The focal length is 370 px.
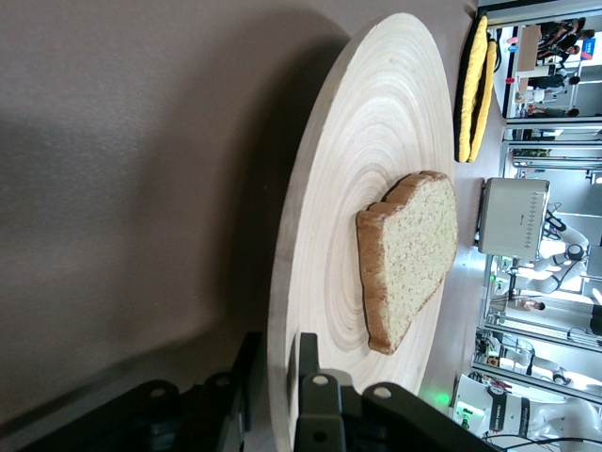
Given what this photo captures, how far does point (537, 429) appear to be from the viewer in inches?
41.76

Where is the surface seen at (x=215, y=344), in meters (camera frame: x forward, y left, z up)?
(0.164, 0.040, -0.051)

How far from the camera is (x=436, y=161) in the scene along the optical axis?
326 millimetres

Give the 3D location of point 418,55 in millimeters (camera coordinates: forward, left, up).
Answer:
(227, -72, 110)

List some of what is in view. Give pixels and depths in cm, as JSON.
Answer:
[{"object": "bread", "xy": [408, 256], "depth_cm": 27.2}]

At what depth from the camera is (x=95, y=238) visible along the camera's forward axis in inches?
4.37

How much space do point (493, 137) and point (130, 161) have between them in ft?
4.59

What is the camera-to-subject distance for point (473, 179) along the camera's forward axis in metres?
0.91

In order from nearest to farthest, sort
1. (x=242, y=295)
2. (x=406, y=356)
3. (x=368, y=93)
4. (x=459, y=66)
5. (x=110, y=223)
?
1. (x=110, y=223)
2. (x=242, y=295)
3. (x=368, y=93)
4. (x=406, y=356)
5. (x=459, y=66)

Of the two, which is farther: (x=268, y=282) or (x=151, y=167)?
(x=268, y=282)

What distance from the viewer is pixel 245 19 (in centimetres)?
15.5

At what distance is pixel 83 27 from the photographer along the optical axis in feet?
0.33

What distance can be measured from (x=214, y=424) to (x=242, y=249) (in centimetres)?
9.1

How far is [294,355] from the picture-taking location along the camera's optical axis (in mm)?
137

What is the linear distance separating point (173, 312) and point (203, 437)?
6.4 cm

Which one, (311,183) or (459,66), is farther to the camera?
(459,66)

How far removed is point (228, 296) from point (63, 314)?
0.07 m

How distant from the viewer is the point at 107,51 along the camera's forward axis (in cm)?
10.7
